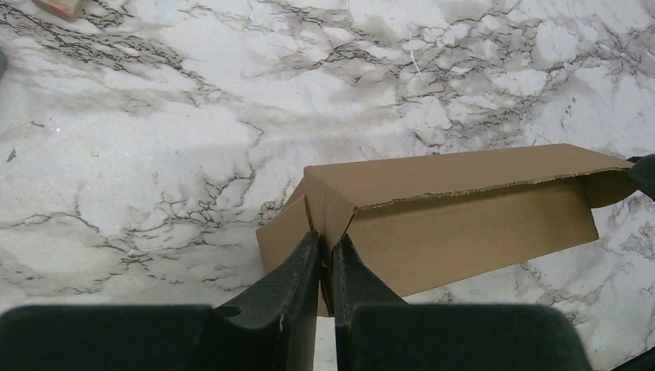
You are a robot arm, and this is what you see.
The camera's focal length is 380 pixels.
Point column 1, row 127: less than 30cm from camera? Yes
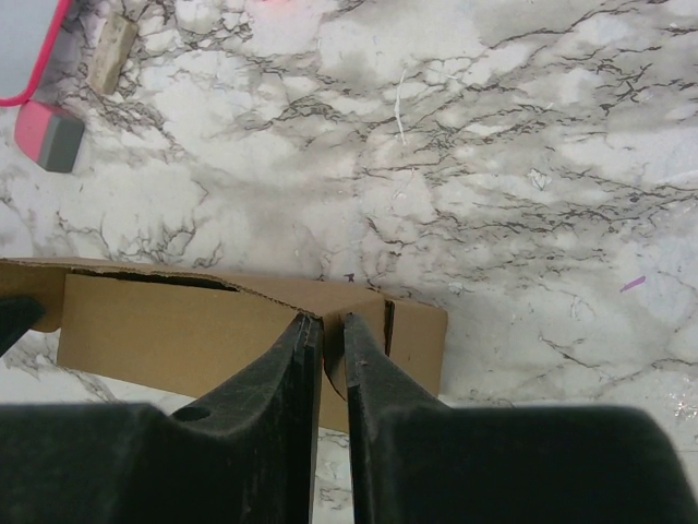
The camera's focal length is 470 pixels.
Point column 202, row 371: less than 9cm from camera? No
